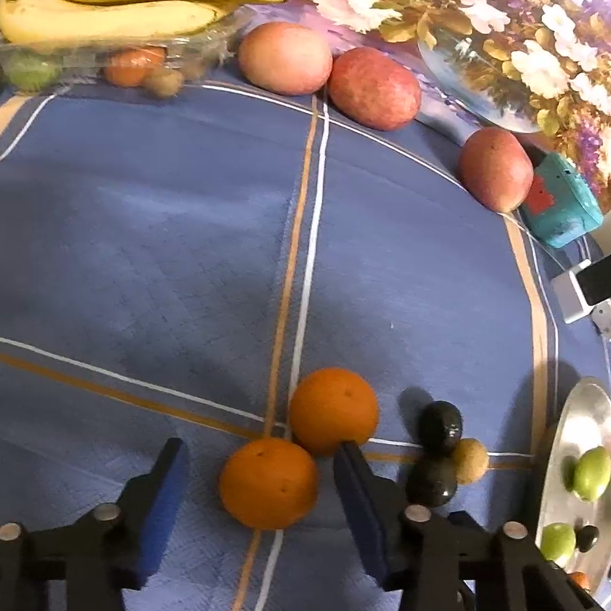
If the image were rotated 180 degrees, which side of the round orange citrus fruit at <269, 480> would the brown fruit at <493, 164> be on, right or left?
left
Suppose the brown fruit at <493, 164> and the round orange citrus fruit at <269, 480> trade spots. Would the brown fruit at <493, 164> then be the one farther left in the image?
yes
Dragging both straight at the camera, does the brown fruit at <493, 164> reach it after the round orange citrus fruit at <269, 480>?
yes
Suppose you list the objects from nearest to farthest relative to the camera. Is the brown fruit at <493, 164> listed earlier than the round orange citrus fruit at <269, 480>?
no
